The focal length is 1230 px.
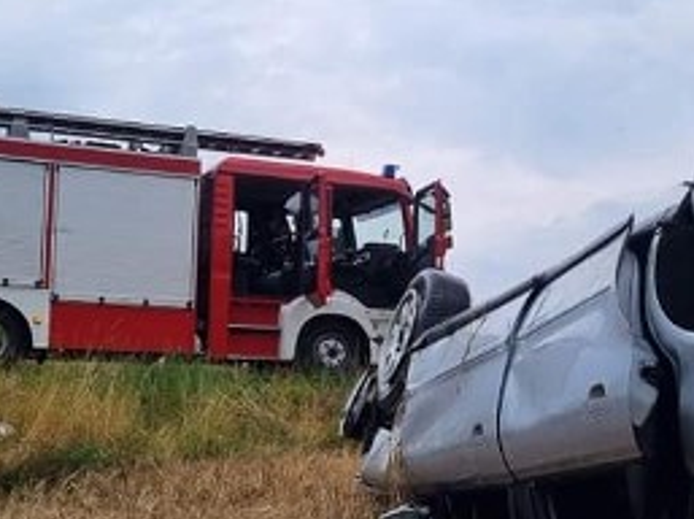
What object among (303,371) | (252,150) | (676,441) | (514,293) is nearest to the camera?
(676,441)

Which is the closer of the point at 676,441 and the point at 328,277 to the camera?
the point at 676,441

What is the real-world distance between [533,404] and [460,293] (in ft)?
7.16

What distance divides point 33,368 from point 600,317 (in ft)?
26.9

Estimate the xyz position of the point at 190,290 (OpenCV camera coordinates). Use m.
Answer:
(-1.88, 0.39, 15.37)

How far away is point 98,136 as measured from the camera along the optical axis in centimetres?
1599

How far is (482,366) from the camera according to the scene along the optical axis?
3673 mm

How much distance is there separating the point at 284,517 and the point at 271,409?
16.9 feet

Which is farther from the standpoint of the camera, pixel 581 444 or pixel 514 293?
pixel 514 293

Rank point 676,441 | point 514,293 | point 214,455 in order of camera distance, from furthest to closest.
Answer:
point 214,455
point 514,293
point 676,441

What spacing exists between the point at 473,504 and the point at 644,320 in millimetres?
1464

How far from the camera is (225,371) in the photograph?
11.6 m

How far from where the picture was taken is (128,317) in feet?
49.6

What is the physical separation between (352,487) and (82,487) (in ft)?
7.21

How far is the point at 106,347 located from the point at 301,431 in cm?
593

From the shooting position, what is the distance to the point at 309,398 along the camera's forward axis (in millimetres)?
10849

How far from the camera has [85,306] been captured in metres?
15.2

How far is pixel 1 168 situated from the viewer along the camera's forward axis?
50.1ft

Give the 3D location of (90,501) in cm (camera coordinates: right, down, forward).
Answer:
(-131, 125, 649)

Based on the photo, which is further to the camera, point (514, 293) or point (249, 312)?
point (249, 312)

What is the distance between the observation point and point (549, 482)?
3.11m

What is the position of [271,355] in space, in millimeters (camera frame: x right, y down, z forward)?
(-895, 1170, 15094)

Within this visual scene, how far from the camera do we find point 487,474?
3.44 metres
